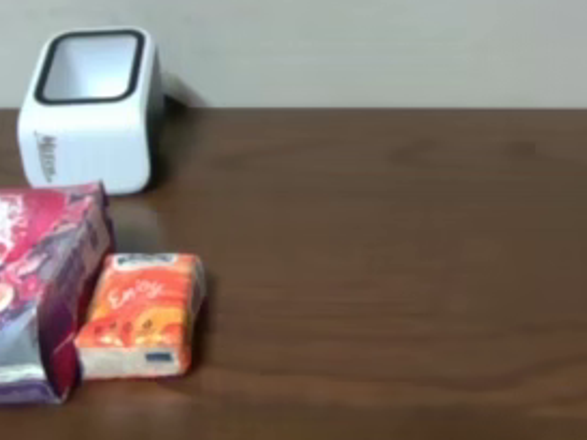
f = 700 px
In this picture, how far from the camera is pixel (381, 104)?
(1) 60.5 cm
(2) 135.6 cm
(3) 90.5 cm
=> 1
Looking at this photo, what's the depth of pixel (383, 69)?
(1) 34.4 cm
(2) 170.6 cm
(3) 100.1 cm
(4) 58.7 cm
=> 4
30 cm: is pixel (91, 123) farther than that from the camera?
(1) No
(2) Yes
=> 2
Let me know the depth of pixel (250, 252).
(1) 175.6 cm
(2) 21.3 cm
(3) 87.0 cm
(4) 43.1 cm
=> 4
